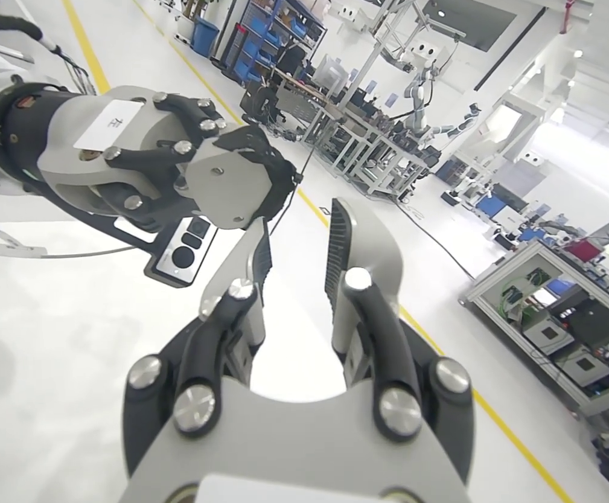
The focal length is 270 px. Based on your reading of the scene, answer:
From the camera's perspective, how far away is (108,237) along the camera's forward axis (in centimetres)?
41.8

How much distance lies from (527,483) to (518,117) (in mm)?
5970

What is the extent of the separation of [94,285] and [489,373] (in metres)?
2.692

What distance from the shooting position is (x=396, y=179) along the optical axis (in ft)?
14.464

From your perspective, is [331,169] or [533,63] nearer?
[331,169]

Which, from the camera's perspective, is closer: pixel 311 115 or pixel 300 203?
pixel 300 203

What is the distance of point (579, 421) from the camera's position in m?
2.483

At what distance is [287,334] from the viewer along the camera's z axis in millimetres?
505

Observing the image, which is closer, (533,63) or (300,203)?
(300,203)

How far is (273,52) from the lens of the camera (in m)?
4.396

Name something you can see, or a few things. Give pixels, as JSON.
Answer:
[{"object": "zip tie", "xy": [286, 205]}]

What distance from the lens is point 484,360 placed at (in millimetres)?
2379

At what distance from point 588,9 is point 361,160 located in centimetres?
422.1

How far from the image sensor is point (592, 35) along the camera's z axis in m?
3.694

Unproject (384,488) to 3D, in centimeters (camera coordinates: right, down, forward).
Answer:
(1.4, 4.2, 5.5)

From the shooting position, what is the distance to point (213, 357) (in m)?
0.070

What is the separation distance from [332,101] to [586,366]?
4.330 meters

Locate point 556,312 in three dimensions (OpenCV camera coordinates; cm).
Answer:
(236.8, 54.4, 267.4)
